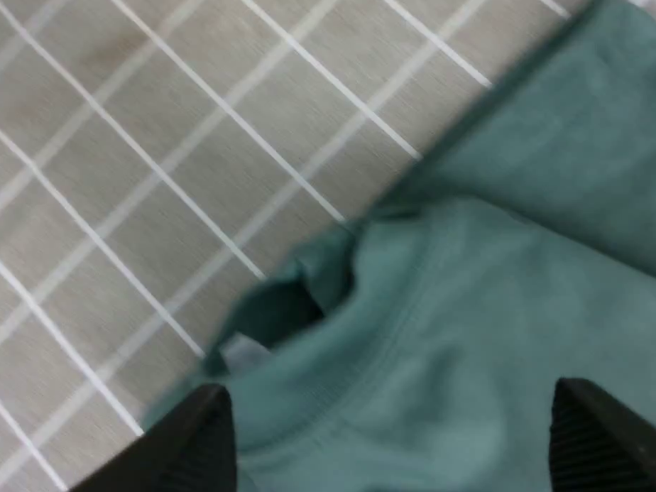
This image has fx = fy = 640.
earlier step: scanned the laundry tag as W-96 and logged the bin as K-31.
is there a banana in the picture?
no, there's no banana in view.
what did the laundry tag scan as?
it was W-96
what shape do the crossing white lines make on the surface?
they make four-sided boxes, like a grid.
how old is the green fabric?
can't tell from a photo
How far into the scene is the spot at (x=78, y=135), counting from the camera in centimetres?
29.8 cm
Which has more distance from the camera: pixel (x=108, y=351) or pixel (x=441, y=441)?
Pixel (x=108, y=351)
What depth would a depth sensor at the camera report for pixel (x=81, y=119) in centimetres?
29.9 cm
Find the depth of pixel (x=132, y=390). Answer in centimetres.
27.0 cm
